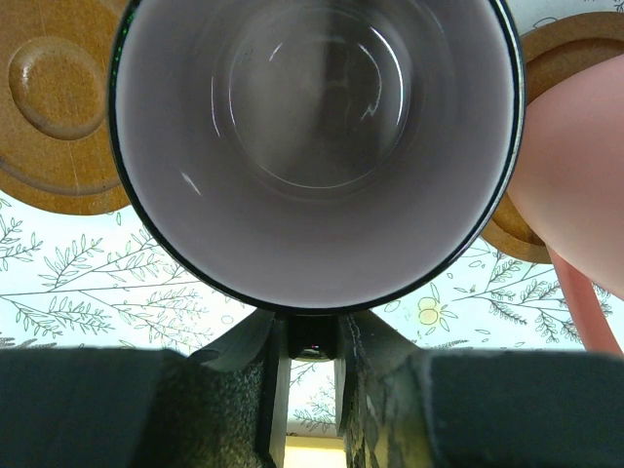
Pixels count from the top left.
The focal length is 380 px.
Distance of the salmon pink cup at (570, 185) relative to the purple-grey cup at (318, 146)?
Answer:
8.4 cm
Along the viewing direction, how far away is the purple-grey cup at (318, 146)?
Answer:
14.4 cm
Along the viewing direction, how far away is the salmon pink cup at (570, 185)?
Answer:
11.4 cm
Farther one, pixel (330, 55) or pixel (570, 181)?
Answer:
pixel (330, 55)
Who's closer to the camera, pixel (61, 280) or pixel (549, 236)?
Answer:
pixel (549, 236)
Would you say pixel (486, 292) sits under 28 cm away from the camera? (Y/N)
Answer:
Y
